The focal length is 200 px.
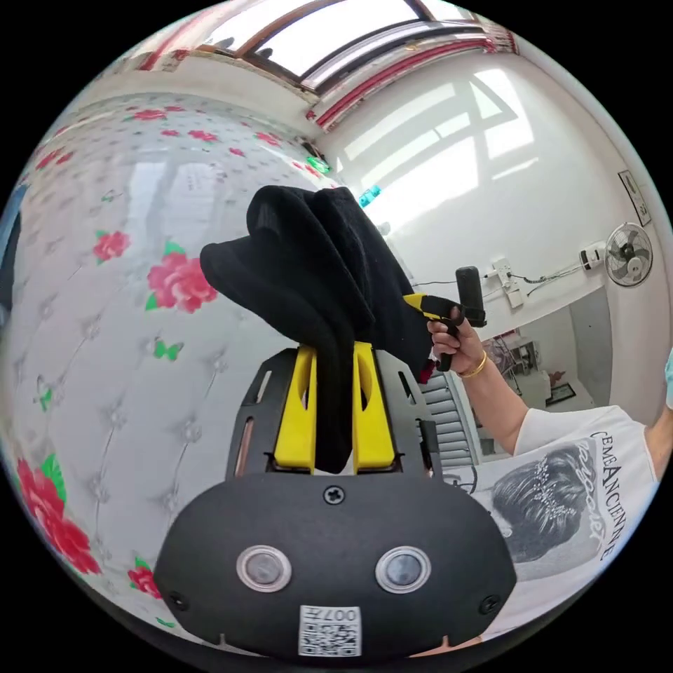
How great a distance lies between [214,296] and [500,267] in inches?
56.01

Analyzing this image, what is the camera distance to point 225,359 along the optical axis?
0.300 m

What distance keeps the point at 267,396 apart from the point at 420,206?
1460mm

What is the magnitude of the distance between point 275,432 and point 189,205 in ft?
1.830

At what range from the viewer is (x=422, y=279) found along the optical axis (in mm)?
1229

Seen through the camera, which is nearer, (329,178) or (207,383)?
(207,383)

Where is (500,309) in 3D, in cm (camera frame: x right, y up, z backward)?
(105.1, 21.1, -101.1)

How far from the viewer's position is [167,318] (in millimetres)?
246

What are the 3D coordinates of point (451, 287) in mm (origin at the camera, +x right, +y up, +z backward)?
(735, 351, -1124)

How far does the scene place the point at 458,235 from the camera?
100.0cm

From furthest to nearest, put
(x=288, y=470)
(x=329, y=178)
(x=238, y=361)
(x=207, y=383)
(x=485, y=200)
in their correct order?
(x=329, y=178)
(x=485, y=200)
(x=238, y=361)
(x=207, y=383)
(x=288, y=470)

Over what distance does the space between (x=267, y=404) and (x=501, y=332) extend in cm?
149.0

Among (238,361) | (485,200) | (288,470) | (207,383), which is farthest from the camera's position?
(485,200)

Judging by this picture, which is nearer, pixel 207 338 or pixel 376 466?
pixel 376 466

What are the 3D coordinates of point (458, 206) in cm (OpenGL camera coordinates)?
(75.9, 85.2, -92.6)

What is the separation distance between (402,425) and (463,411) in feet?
5.127

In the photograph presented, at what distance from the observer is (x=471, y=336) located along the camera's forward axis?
0.867 feet

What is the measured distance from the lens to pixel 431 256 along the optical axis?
1144 mm

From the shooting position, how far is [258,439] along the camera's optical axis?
65 mm

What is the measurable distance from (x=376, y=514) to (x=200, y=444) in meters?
0.288

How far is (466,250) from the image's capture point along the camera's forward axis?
1.006 meters

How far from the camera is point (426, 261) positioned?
1.176 meters

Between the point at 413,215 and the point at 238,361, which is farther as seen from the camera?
the point at 413,215
